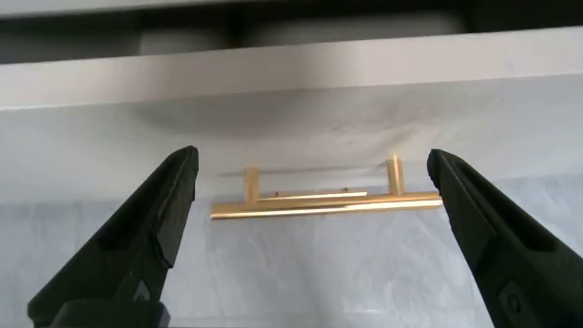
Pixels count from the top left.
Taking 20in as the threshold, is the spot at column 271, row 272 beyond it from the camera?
yes
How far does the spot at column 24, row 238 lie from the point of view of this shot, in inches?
27.2in
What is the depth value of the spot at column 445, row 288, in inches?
24.1in
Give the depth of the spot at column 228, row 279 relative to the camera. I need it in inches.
25.3in
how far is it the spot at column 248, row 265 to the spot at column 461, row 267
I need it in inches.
17.0in
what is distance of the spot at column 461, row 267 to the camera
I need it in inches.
24.4in
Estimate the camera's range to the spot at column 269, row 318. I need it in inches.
24.5in
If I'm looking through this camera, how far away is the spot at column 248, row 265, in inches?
25.4in
